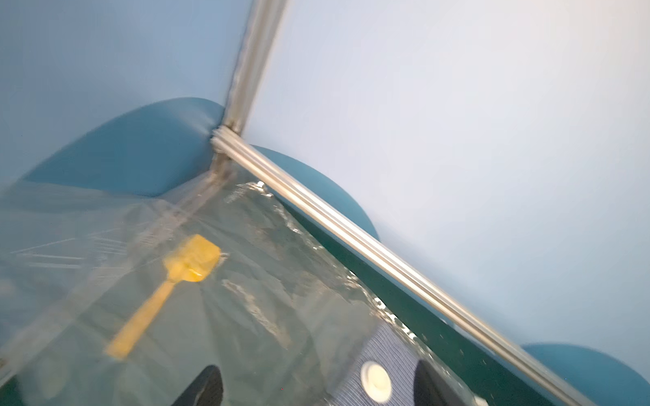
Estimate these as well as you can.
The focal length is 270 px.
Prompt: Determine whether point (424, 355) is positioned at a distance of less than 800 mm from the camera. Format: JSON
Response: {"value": true}

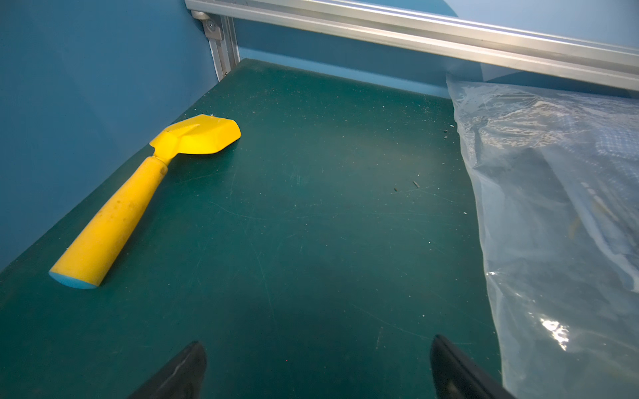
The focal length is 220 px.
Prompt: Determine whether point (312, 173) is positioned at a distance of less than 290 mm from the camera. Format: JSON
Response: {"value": true}

